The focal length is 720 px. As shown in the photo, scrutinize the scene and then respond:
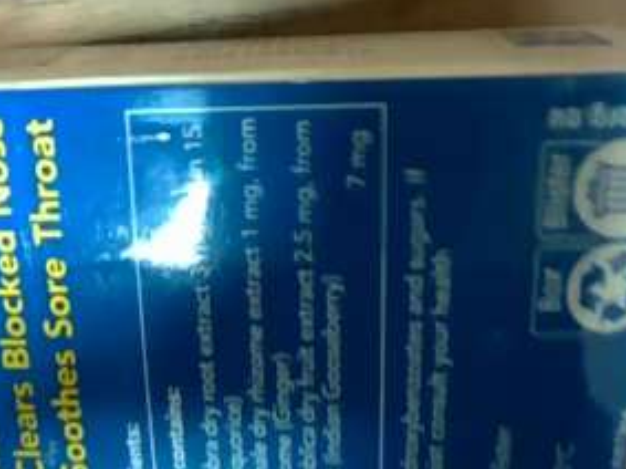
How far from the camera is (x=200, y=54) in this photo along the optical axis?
74 millimetres

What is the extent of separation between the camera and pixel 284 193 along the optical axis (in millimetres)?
61

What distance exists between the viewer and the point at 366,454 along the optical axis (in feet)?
0.23

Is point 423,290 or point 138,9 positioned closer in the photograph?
point 423,290

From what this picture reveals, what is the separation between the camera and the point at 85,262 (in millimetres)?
63

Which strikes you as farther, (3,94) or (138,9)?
(138,9)

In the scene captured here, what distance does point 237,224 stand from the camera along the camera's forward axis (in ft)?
0.20

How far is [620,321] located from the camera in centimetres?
6.6

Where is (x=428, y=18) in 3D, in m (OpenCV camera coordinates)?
(0.014, -0.026, 0.089)

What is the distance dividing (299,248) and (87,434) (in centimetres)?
2.9

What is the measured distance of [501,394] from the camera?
0.223 ft

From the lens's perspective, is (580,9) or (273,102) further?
(580,9)

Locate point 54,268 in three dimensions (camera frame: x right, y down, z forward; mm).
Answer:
(-23, 3, 63)

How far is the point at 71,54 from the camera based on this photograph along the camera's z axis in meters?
0.08

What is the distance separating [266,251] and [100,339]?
0.02 meters

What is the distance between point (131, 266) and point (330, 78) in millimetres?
24

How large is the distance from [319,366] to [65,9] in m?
0.06

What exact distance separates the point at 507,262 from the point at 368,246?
1.2 cm

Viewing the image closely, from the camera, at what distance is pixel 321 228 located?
62 millimetres

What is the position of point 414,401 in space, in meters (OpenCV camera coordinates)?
(0.009, 0.016, 0.068)
